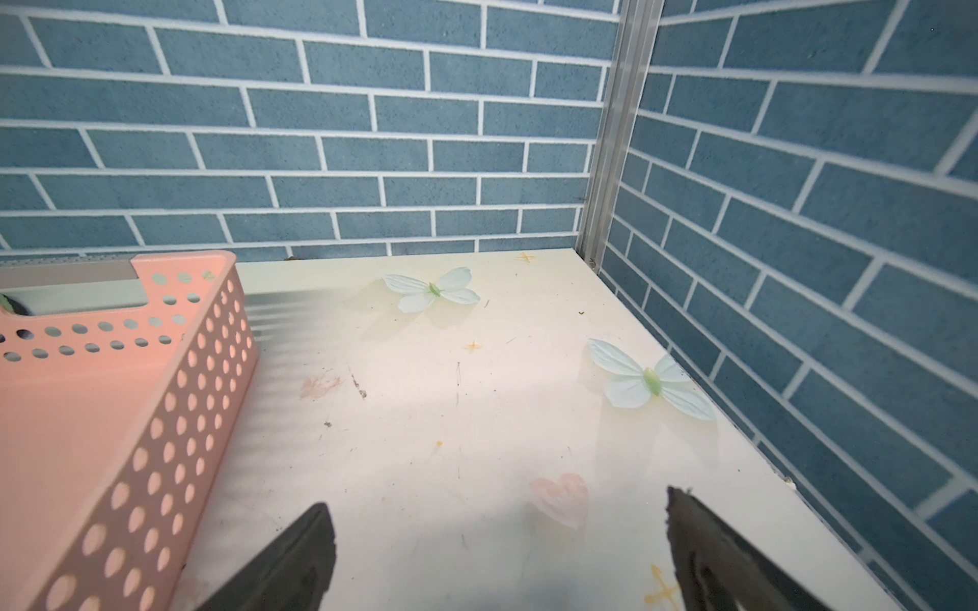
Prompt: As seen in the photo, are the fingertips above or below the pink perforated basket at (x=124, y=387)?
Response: Below

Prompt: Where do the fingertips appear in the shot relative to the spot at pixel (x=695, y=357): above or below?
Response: Below

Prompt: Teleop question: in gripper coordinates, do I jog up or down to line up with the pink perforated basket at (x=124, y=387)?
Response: Down

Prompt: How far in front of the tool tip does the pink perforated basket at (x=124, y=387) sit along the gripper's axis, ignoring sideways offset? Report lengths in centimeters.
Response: Approx. 14.1 cm

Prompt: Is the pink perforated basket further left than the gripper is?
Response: Yes

